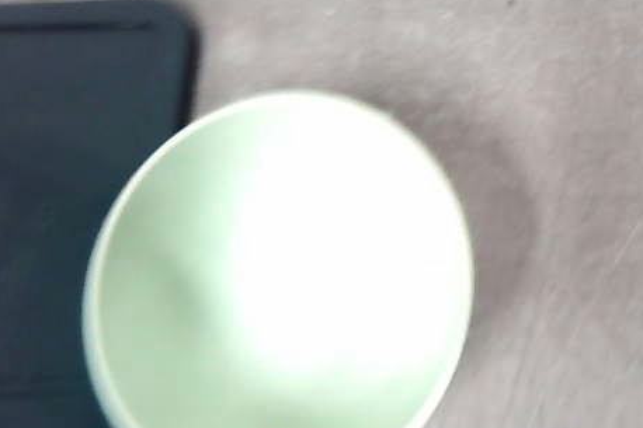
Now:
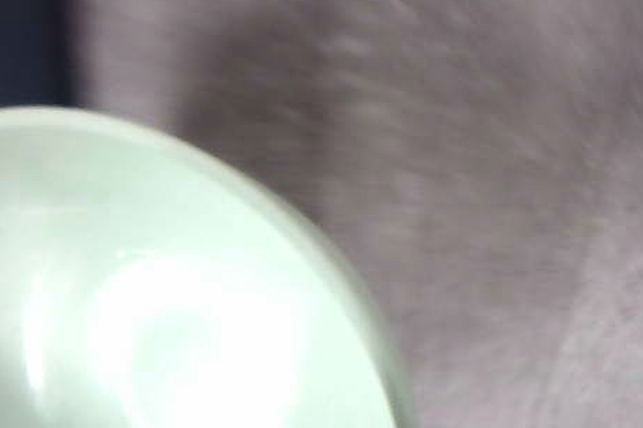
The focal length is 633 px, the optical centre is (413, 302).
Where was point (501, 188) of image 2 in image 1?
[487, 208]
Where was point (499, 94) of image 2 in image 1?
[485, 144]
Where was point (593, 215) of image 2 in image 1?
[555, 225]
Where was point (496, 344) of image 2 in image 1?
[484, 327]
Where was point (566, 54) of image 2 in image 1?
[531, 117]
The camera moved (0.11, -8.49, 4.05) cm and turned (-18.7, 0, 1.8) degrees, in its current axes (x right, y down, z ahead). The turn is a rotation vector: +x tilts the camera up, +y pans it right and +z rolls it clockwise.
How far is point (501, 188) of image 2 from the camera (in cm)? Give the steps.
In image 1: (487, 208)
Lens distortion: small
Corrected for the turn = (487, 208) rotated by (18.7, 0, -1.8) degrees = (488, -25)
Parallax in y = -25 − 188 = -213 px
Pixels from centre = -25 − 302 = -327 px
Depth = (focal length × move down − pixels from centre × move ahead) / parallax = (633 × (-8.49) − (-327) × 4.05) / (-213) = (-5374.17 − (-1324.35)) / (-213) = -4049.82 / (-213) = 19.0 cm
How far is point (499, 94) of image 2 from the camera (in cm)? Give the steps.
In image 1: (485, 144)
Lens distortion: small
Corrected for the turn = (485, 144) rotated by (18.7, 0, -1.8) degrees = (487, -107)
Parallax in y = -107 − 94 = -201 px
Pixels from centre = -107 − 302 = -409 px
Depth = (focal length × move down − pixels from centre × move ahead) / parallax = (633 × (-8.49) − (-409) × 4.05) / (-201) = (-5374.17 − (-1656.45)) / (-201) = -3717.72 / (-201) = 18.5 cm
